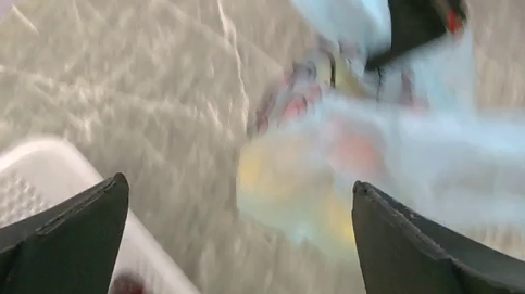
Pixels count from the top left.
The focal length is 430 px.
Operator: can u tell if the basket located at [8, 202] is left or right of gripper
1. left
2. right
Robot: 1. left
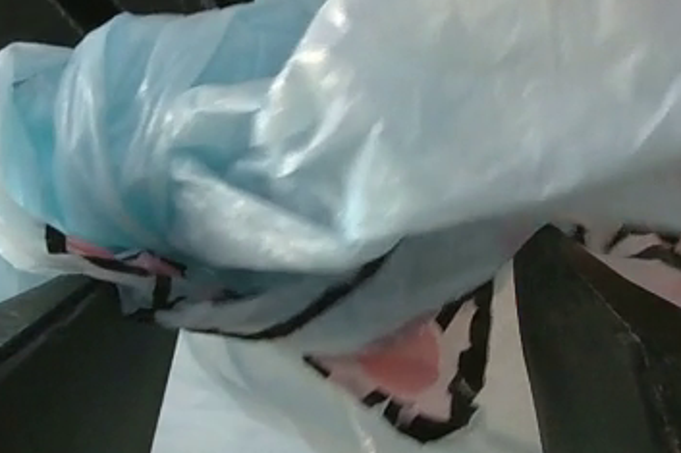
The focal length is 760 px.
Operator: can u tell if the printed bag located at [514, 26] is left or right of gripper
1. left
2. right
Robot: 2. right
